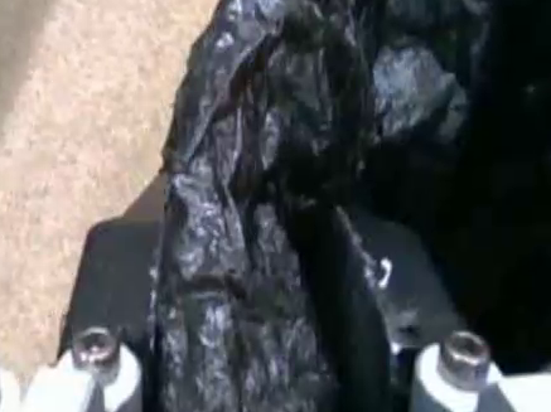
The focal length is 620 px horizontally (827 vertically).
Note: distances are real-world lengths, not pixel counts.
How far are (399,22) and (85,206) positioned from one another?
0.259 metres

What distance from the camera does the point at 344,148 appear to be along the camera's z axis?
0.129m

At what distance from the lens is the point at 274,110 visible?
11.6 centimetres

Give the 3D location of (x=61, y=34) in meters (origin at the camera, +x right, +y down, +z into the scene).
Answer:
(-0.148, -0.089, 0.410)

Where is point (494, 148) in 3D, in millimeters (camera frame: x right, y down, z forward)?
(68, -13, 203)

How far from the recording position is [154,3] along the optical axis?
1.351ft

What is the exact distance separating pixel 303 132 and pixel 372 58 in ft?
0.115

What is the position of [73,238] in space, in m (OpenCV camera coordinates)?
(-0.121, 0.015, 0.356)

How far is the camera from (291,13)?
0.119 meters

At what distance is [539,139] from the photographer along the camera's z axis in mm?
204

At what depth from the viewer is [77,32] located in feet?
1.344

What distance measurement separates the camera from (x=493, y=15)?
0.170 meters

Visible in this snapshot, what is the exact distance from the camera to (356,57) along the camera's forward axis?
13.0cm

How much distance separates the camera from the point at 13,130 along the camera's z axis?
386 millimetres
